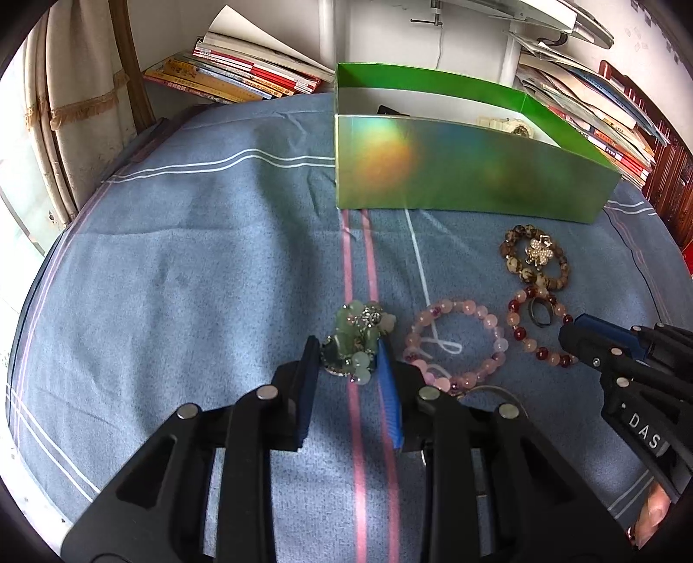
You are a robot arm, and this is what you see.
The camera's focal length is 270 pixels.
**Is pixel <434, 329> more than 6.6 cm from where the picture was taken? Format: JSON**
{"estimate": true}

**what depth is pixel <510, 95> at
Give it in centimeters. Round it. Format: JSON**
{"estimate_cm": 25}

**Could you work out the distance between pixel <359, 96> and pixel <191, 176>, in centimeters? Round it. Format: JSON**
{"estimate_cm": 22}

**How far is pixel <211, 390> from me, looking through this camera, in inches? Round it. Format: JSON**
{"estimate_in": 4}

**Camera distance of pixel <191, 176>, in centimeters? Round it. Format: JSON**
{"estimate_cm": 22}

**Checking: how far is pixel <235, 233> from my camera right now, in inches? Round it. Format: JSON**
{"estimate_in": 7}

